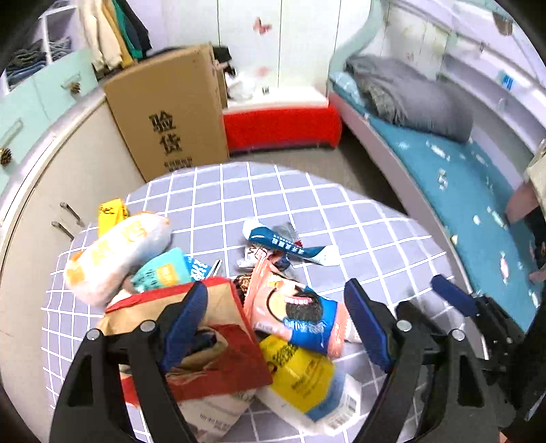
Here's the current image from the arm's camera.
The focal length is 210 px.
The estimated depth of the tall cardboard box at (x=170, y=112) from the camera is 69 cm.
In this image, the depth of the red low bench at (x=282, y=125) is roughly 123 cm.
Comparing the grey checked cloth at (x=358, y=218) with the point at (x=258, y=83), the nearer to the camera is the grey checked cloth at (x=358, y=218).
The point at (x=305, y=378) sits 11 cm from the camera.
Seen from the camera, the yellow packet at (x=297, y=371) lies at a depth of 12 cm.
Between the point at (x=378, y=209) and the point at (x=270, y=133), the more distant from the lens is the point at (x=270, y=133).
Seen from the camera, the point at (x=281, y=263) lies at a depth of 19 cm.
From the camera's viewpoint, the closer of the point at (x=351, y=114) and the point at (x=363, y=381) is the point at (x=363, y=381).
